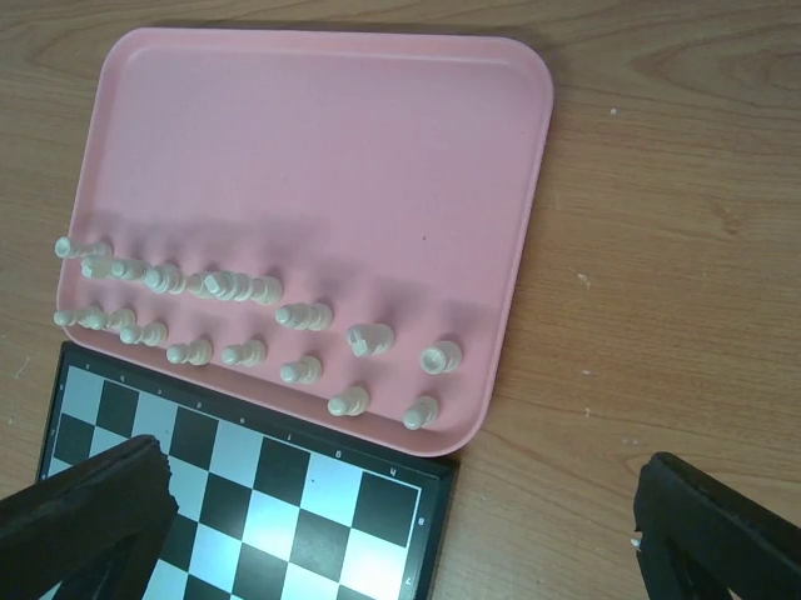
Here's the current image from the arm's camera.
* **TCP vertical move in camera frame for the tray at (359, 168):** up
* **gripper advance to level with the pawn at (423, 411) (cm):** 12.8
* **hand lateral shift for the tray (cm):** 2.9 to the left
* **end effector to the board at (295, 509) axial (cm):** 12.1
* **the tray observed depth (cm):** 28.3
* **alignment offset from the gripper axis to the board at (295, 509) (cm):** 6.2 to the left, 15.1 down
